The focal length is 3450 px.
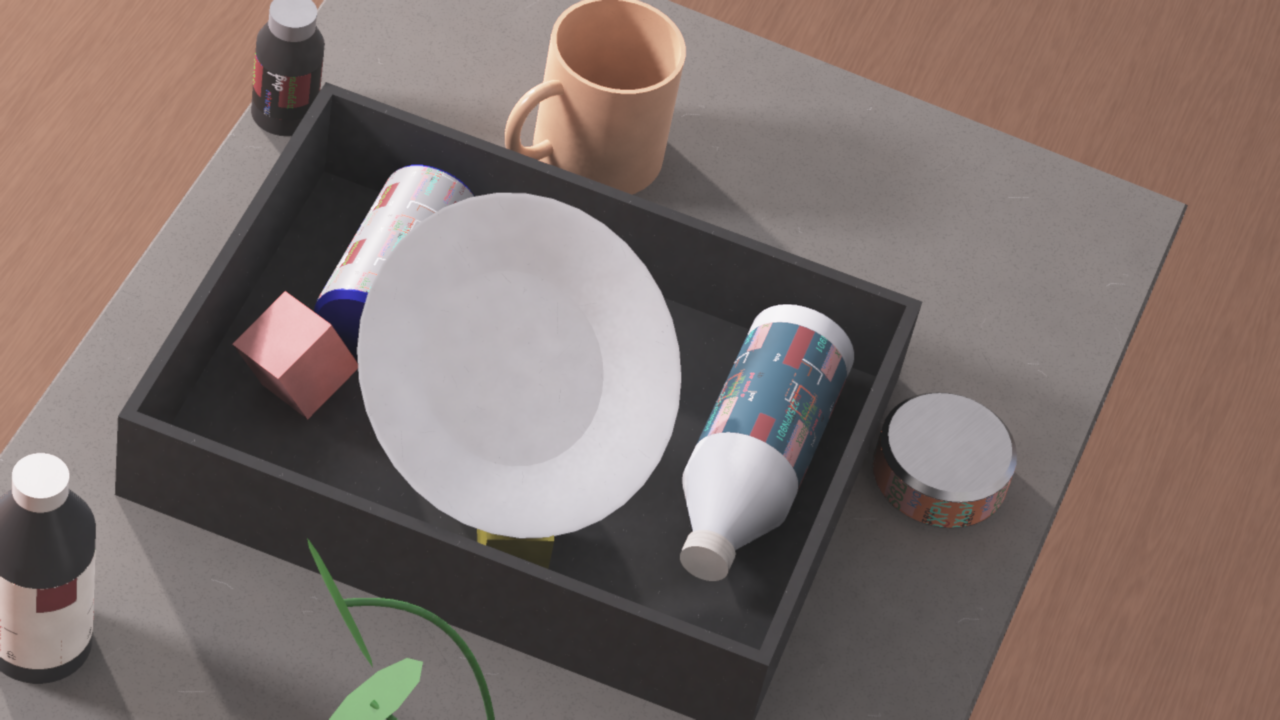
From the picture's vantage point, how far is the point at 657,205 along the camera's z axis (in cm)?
214.8

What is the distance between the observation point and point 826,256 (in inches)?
88.28

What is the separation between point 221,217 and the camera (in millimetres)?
2191

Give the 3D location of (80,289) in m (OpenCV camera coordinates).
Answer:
(-0.520, -0.065, 3.207)

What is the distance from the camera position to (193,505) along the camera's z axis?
2.021 metres

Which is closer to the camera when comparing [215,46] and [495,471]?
[495,471]

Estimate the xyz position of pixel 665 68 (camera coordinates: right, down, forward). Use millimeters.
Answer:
(17, -189, 2242)

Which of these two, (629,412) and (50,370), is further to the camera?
(50,370)

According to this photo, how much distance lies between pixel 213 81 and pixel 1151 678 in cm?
108.5

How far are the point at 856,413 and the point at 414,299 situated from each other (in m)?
0.311

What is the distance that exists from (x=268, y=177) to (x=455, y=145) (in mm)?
123

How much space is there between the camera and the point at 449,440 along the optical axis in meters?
2.012

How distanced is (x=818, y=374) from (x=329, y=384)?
11.63 inches

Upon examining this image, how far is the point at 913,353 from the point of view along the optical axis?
2.200 meters

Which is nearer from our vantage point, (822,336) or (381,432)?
(381,432)

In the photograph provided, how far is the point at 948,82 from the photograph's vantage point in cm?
354.3

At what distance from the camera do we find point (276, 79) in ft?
7.229
